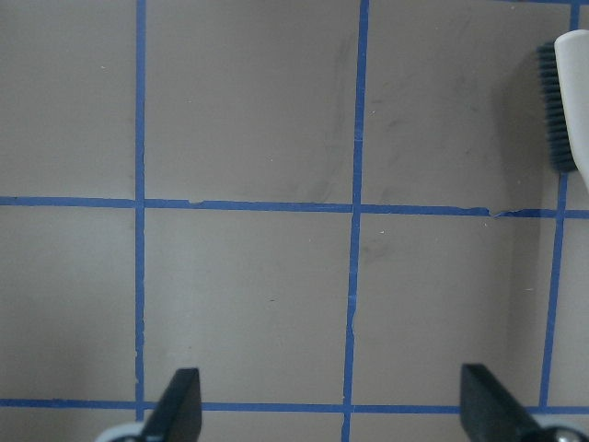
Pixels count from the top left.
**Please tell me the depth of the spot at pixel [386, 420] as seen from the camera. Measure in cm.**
Approximately 51.2 centimeters

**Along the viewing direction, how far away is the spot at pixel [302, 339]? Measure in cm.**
Approximately 50.0 centimeters

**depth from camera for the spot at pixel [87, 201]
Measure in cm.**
Approximately 47.8 centimeters

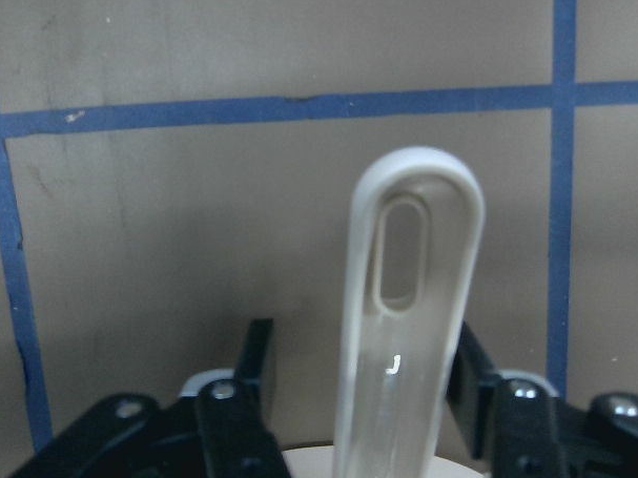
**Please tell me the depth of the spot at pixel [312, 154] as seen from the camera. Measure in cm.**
Approximately 20.4 centimeters

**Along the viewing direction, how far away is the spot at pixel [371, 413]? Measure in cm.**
Approximately 16.1 centimeters

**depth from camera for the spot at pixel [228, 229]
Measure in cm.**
Approximately 20.7 centimeters

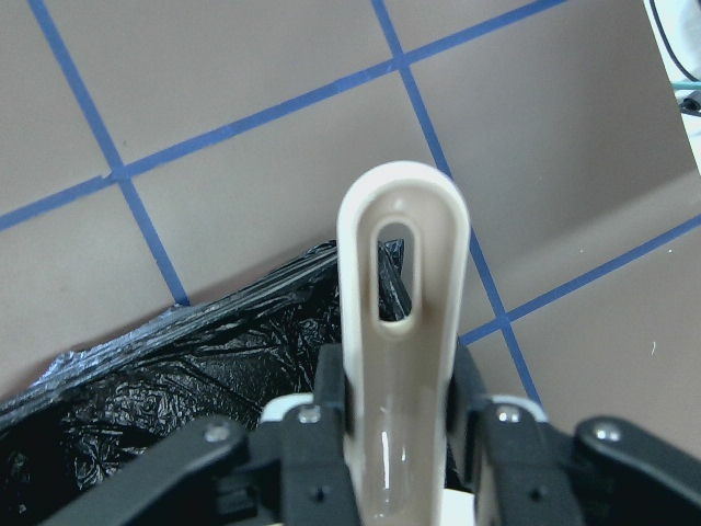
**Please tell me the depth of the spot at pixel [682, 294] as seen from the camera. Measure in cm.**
Approximately 49.4 centimeters

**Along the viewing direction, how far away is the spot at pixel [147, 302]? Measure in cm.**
Approximately 38.9 centimeters

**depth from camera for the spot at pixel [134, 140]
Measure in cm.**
Approximately 38.7 centimeters

